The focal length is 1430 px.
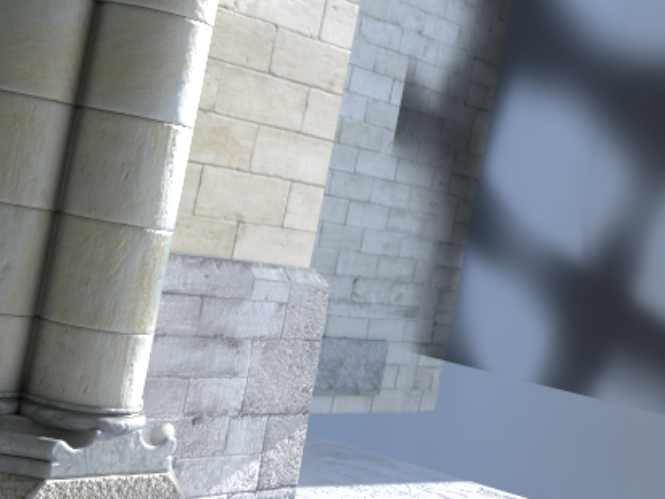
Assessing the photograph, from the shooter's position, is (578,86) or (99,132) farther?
(578,86)

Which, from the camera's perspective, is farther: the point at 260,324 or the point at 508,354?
the point at 508,354

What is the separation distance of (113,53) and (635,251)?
5.91ft

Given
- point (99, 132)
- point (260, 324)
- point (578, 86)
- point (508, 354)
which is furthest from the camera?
point (508, 354)

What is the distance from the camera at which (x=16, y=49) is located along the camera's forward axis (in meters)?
3.05

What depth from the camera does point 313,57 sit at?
406 cm

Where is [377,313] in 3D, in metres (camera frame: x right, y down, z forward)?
(0.25, 0.35, 7.88)

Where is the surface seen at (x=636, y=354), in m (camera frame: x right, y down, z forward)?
(0.90, 0.31, 4.15)

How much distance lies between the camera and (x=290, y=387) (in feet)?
13.7

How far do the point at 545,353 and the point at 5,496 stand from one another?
1902mm

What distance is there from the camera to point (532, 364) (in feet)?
14.3

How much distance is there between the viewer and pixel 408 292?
4.67 meters

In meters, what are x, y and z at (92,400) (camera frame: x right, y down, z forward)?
(-0.50, 0.32, 3.10)

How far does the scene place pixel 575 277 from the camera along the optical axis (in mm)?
4299

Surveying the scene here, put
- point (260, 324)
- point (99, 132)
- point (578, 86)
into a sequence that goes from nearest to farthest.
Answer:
point (99, 132), point (260, 324), point (578, 86)

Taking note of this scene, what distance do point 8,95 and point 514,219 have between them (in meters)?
1.88

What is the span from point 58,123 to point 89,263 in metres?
0.30

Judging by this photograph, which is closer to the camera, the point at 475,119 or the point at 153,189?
the point at 153,189

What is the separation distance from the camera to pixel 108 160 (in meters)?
3.08

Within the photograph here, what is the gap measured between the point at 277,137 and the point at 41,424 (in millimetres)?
1219

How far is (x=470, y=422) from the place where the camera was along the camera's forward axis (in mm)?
9403

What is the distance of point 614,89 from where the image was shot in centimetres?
427

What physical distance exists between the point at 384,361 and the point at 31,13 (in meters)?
5.11
